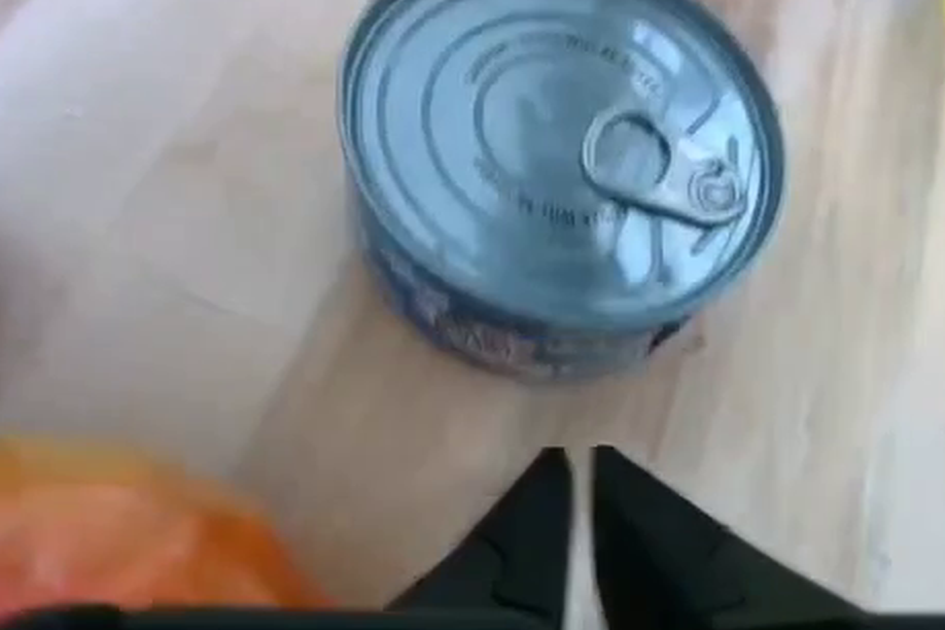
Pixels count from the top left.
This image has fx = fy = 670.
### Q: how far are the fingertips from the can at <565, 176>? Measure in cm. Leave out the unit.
4.8

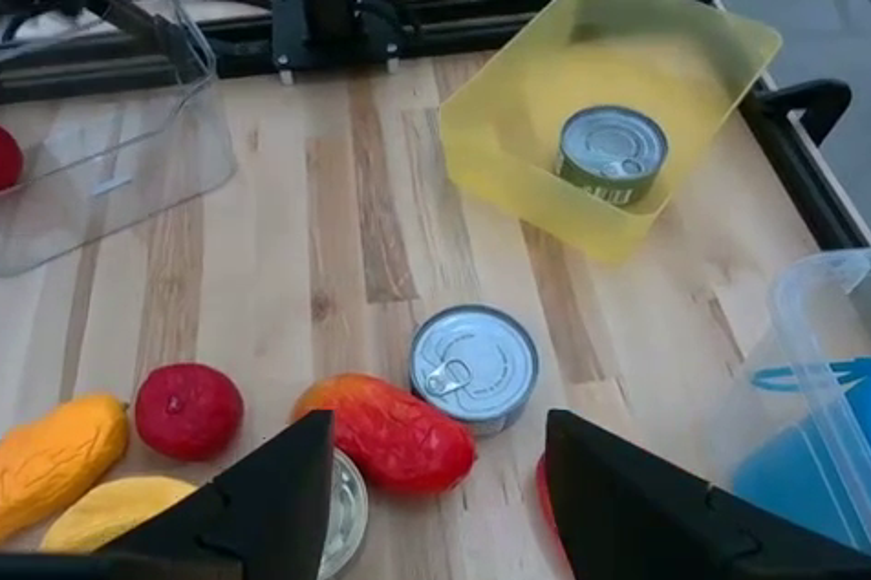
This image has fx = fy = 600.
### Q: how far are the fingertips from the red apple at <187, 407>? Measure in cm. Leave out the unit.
29.1

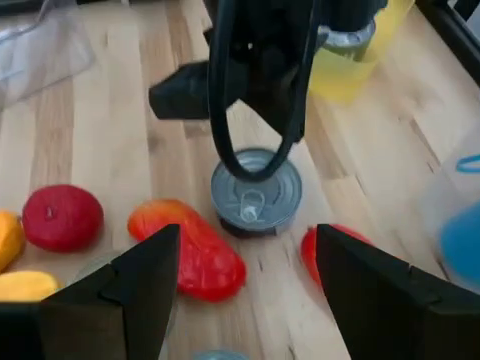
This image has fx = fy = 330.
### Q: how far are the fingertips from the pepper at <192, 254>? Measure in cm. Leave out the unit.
16.2

